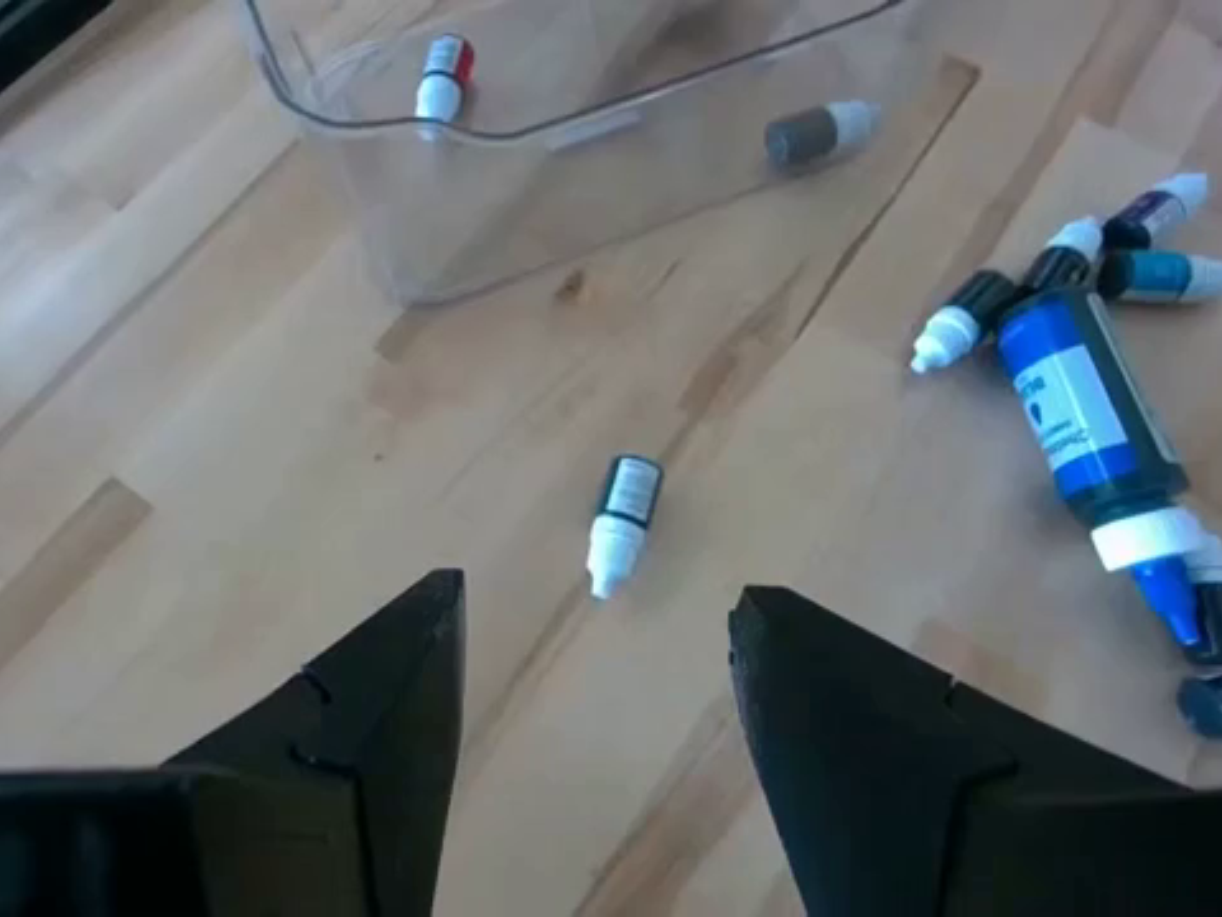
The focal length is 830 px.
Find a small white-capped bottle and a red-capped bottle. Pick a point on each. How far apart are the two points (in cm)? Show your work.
Small white-capped bottle: pixel (619, 518), depth ~ 27.2 cm
Red-capped bottle: pixel (441, 75), depth ~ 34.2 cm
Offset across the image ~ 19.2 cm
Depth offset = 34.2 - 27.2 = 7.0 cm
Distance = sqrt(offset across the image**2 + depth offset**2) = sqrt(19.2**2 + 7.0**2) = 20.4 cm
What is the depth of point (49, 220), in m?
0.35
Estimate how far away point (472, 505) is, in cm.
29.5
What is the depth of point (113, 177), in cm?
35.5
